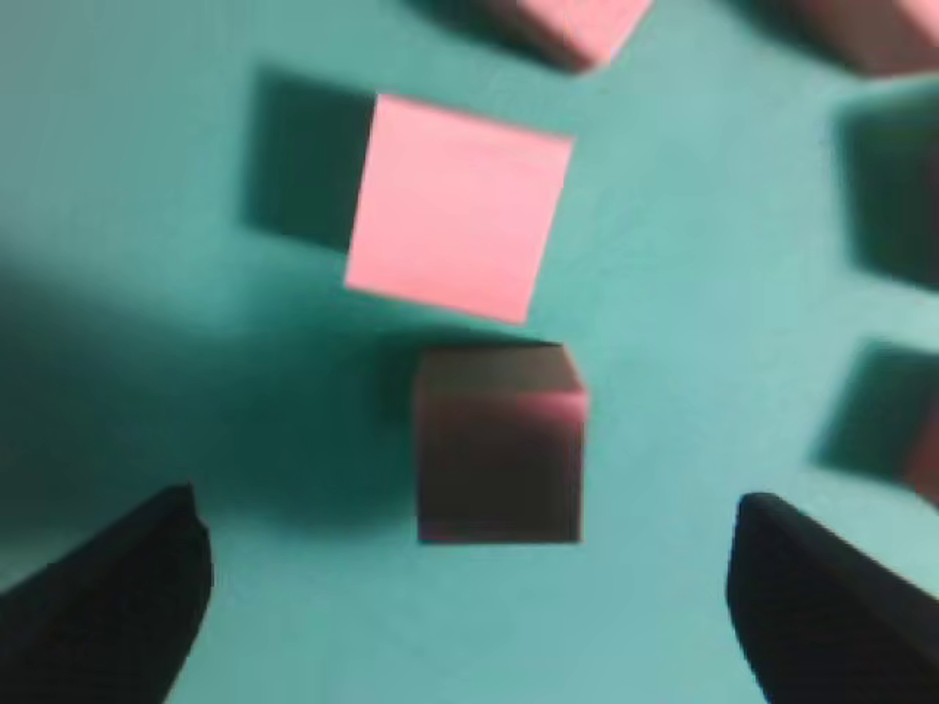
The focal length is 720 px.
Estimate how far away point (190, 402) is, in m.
0.151
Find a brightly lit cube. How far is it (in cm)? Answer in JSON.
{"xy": [457, 207], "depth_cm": 11.0}
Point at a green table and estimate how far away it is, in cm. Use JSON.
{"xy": [222, 294], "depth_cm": 14.4}
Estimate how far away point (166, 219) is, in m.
0.140
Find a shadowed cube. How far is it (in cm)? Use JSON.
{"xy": [499, 448], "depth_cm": 12.3}
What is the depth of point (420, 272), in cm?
11.3
